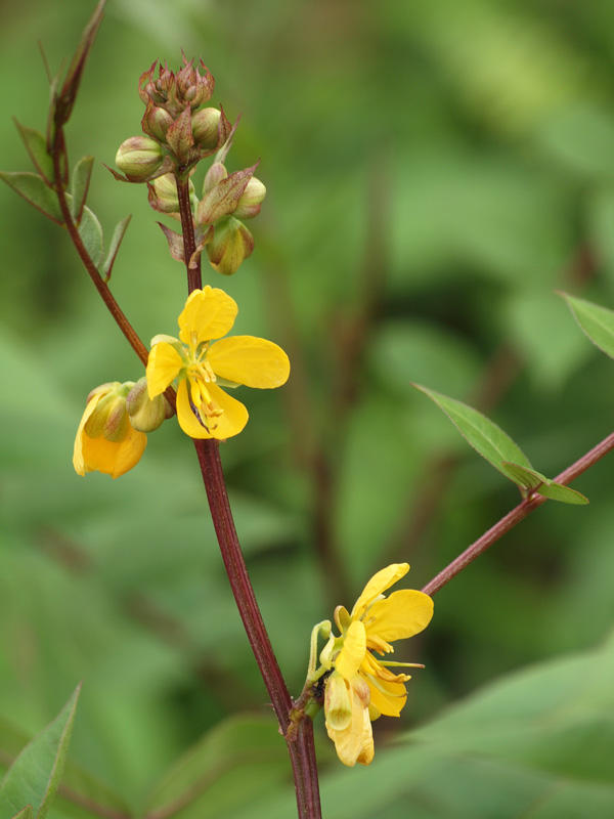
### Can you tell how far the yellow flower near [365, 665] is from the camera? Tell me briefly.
9.5in or so.

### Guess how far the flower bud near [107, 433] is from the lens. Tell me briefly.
The depth is 9.9in.

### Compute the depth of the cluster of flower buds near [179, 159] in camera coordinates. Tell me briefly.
About 9.3in.

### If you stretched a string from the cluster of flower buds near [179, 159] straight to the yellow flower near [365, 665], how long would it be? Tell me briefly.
That's roughly 3.8in.

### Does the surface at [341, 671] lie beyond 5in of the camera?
Yes

